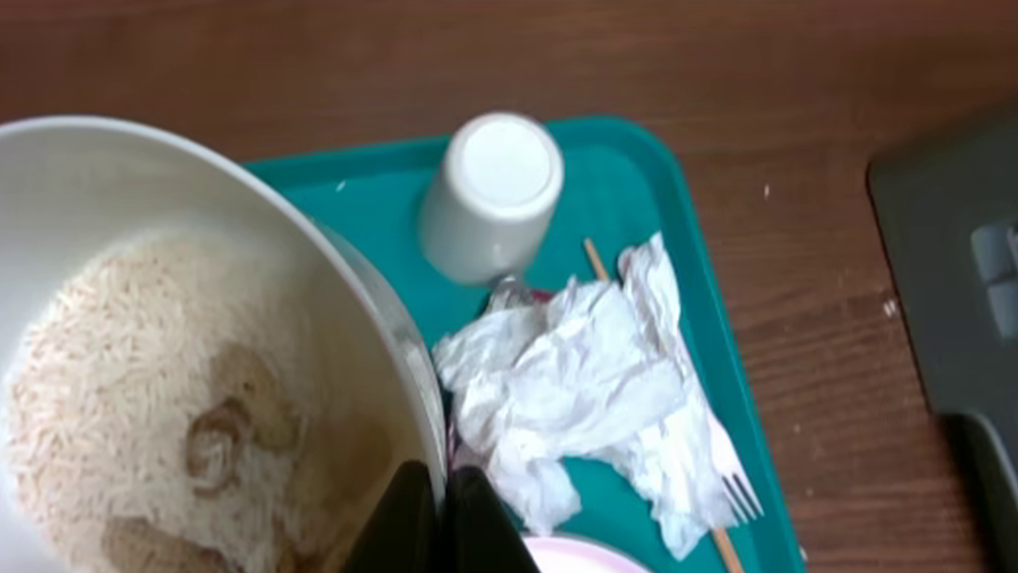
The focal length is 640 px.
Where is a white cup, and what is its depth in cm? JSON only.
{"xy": [489, 205], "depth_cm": 29.5}
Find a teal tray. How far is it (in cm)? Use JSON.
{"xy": [357, 187], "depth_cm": 38.1}
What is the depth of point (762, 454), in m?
0.345
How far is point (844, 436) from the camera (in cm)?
37.0
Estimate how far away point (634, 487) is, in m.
0.338
